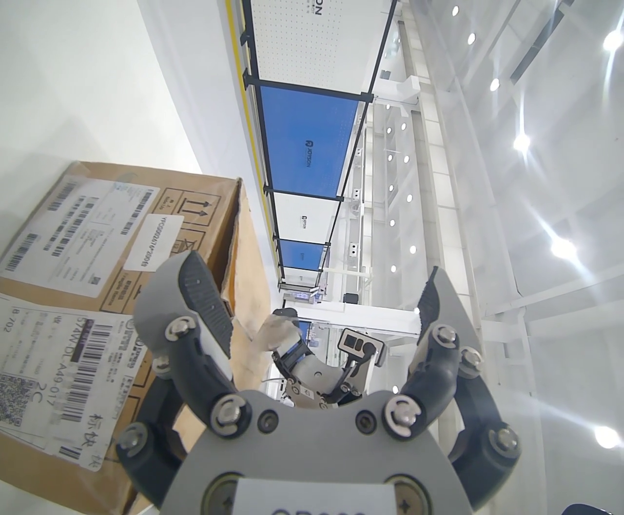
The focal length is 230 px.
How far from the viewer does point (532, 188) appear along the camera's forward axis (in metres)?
3.596

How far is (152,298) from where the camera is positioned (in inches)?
3.25

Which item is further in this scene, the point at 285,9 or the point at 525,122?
the point at 525,122

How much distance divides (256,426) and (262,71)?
252.8cm

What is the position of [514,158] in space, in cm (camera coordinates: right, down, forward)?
(350.7, -176.9, 394.3)

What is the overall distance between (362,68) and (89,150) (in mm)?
2252

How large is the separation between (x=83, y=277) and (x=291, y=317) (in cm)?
20.5

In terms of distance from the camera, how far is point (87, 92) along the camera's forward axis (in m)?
0.203

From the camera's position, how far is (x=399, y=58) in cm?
585.4

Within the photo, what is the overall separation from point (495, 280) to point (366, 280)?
10.937 ft

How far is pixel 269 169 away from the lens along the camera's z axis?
2.943m

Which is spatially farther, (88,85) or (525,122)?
(525,122)

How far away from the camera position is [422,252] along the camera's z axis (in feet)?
19.134

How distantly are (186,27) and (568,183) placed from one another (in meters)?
4.635

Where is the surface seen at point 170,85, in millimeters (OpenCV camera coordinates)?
(-749, -882, 1128)

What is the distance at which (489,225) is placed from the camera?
4484 mm

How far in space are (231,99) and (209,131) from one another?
1.503ft

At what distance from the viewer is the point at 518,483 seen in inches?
132.87

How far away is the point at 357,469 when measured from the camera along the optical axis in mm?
51

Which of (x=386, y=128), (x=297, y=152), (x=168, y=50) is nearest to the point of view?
(x=168, y=50)

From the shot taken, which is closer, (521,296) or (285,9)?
(285,9)

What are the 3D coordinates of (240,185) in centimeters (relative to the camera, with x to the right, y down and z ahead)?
(-7.2, -6.8, 21.6)

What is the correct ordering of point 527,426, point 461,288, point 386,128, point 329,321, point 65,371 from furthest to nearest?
point 386,128 → point 329,321 → point 461,288 → point 527,426 → point 65,371
